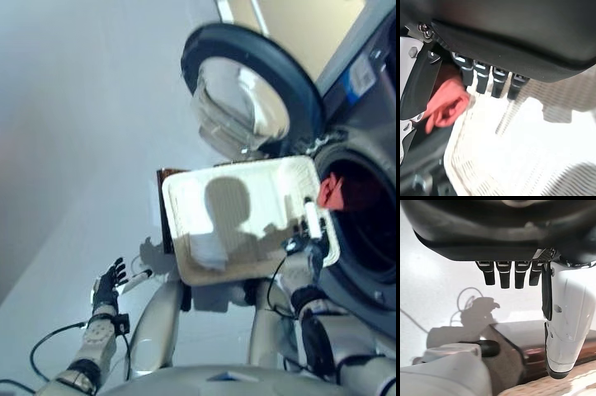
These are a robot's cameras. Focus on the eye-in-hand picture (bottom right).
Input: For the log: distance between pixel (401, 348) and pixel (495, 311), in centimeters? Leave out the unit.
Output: 25.0
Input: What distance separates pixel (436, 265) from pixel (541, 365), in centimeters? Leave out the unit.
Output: 37.5
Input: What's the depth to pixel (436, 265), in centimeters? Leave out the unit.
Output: 40.5
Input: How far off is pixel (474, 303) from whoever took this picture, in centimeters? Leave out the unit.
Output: 39.9
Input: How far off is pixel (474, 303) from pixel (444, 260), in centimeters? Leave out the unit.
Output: 15.7
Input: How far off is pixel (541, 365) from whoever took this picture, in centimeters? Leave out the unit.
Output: 19.6
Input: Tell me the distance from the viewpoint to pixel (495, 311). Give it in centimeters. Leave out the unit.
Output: 40.4
